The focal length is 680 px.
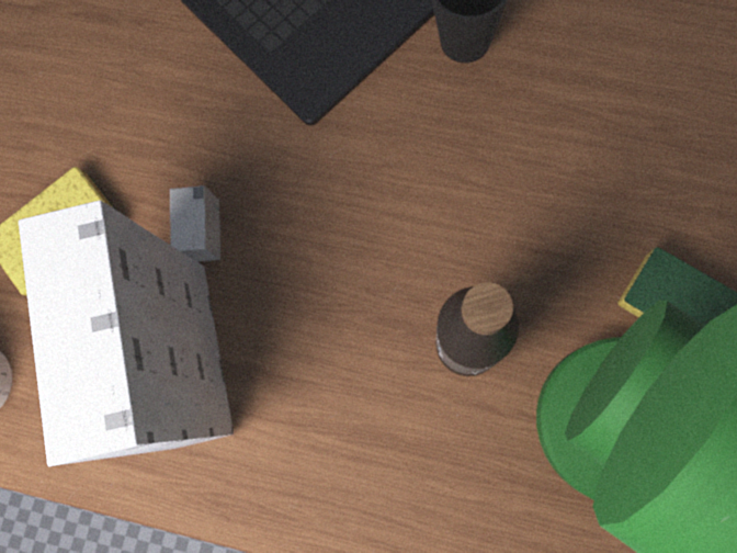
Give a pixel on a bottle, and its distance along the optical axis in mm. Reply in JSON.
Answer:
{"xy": [477, 329], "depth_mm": 412}

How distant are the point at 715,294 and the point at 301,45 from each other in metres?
0.464

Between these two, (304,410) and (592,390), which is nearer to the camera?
(592,390)

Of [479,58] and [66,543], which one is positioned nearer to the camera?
[479,58]

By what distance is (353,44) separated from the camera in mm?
696

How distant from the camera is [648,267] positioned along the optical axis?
61.0 centimetres

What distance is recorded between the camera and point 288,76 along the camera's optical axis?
695 millimetres

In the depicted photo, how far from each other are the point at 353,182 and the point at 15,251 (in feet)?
1.094

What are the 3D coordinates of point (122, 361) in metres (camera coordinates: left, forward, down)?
(0.158, 0.442, 0.055)

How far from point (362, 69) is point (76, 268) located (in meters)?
0.361

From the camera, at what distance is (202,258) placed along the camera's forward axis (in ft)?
2.186

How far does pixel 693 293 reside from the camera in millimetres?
602

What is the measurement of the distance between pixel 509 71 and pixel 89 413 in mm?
500

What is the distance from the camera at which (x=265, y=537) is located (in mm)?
621

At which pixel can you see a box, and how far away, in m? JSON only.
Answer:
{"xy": [120, 338], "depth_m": 0.445}

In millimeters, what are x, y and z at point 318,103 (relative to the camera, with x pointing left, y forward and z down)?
(50, 686, -173)

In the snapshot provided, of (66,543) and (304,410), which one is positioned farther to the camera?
(66,543)

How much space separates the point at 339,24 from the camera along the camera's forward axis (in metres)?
0.701

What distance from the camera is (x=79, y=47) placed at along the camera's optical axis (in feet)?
2.418
